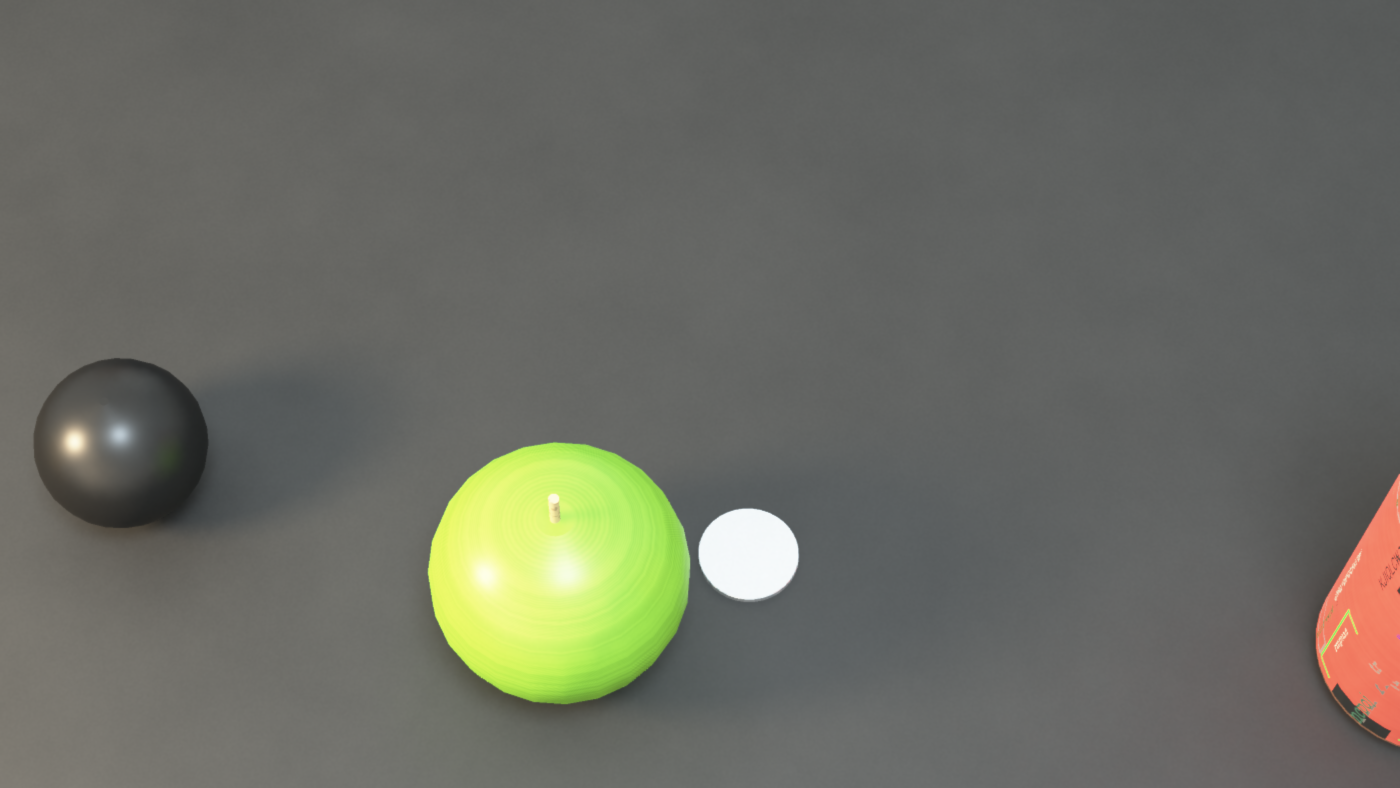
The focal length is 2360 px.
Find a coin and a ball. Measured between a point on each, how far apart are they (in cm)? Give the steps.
Coin: at (748, 555), depth: about 60.1 cm
Ball: at (120, 443), depth: about 57.2 cm
Offset in the image plane: about 15.6 cm
Depth offset = 60.1 - 57.2 = 2.9 cm
Total distance = sqrt(offset in the image plane^2 + depth offset^2) = sqrt(15.6^2 + 2.9^2) = 15.9 cm
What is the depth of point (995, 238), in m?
0.653
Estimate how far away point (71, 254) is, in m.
0.646
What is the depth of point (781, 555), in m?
0.602
